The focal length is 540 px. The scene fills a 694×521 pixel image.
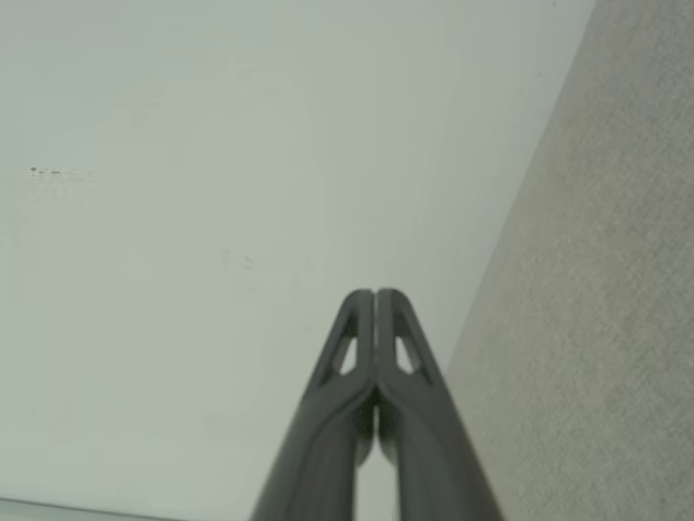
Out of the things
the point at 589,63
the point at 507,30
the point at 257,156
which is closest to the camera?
the point at 589,63

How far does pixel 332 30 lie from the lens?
54.6cm

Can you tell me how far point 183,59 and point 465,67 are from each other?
0.300 metres

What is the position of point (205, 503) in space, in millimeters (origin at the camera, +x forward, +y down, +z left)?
(1058, 485, 284)

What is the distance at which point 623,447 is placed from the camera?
0.222 metres

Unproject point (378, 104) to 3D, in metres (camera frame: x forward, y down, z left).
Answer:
(0.585, -0.172, -0.034)

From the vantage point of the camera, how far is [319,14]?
53.9 cm

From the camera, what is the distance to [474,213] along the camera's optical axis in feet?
2.135

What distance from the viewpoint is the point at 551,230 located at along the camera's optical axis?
33.0 centimetres

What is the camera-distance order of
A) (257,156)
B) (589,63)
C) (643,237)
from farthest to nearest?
(257,156) → (589,63) → (643,237)

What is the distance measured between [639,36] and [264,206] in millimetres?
477

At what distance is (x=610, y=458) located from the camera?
0.229 meters

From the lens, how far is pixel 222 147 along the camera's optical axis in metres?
0.628

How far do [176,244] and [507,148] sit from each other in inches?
17.16

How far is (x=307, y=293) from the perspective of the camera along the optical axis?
74.1cm

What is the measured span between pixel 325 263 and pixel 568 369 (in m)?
0.460

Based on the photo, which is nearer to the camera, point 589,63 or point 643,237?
point 643,237

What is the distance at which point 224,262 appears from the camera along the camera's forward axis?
72.0 centimetres

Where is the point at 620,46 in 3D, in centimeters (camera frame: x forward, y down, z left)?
(28.6, -11.9, -15.1)

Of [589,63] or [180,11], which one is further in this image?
[180,11]

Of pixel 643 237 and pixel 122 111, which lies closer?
pixel 643 237

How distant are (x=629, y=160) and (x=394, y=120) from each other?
0.367 m

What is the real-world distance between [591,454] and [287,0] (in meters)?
0.488
